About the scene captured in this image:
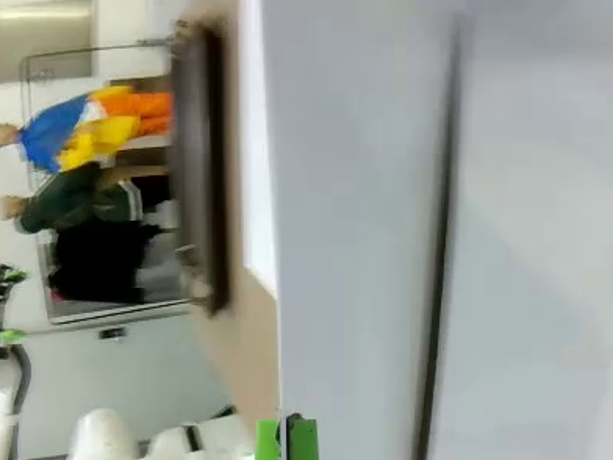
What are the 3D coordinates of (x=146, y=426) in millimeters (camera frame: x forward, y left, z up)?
(4731, 1445, -1753)

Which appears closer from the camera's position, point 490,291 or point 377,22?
point 377,22

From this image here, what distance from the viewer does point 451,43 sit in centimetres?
23.4

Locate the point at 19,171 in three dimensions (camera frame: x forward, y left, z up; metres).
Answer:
(3.965, 2.201, 0.493)

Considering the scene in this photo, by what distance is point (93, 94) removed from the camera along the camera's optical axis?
3.49 meters

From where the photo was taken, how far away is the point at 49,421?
440.5 centimetres

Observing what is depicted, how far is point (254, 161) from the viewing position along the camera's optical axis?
0.58 metres

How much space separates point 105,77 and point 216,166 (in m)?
3.87

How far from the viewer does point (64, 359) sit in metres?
4.38

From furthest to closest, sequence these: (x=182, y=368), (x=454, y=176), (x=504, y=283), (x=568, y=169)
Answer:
(x=182, y=368) → (x=454, y=176) → (x=504, y=283) → (x=568, y=169)

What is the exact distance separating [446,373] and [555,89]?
0.15 metres

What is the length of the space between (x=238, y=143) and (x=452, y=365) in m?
0.42

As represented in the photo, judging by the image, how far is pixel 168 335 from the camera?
183.67 inches

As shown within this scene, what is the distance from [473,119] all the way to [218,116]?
0.47m

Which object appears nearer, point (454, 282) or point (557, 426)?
point (557, 426)

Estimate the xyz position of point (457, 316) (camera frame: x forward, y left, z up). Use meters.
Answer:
(0.260, -0.072, -0.040)

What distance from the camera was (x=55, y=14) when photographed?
3.83 m

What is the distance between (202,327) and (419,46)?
84.4 centimetres

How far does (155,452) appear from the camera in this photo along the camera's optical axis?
3.062 feet

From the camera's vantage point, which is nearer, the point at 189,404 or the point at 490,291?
the point at 490,291

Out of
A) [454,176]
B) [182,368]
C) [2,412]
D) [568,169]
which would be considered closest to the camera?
[568,169]

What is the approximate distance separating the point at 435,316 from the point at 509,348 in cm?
5.2

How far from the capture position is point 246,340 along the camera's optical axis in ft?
2.27
